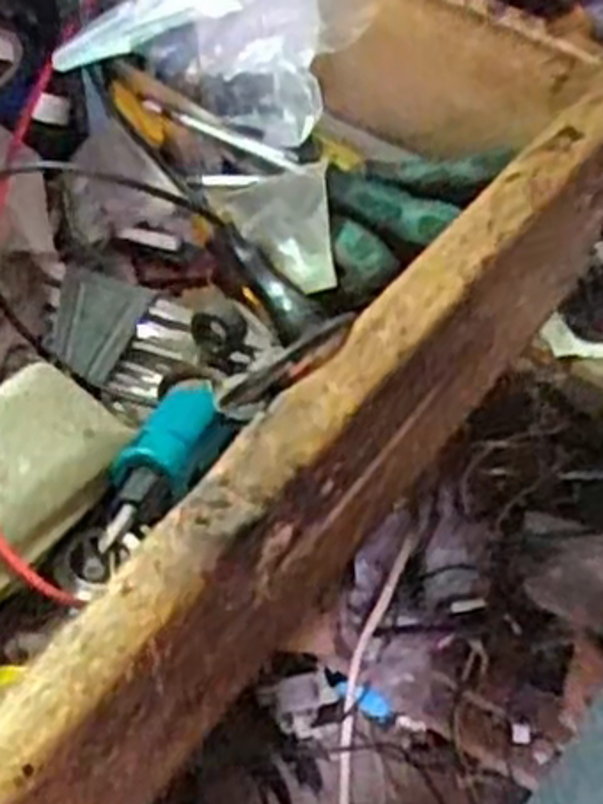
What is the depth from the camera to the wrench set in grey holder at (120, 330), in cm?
50.1
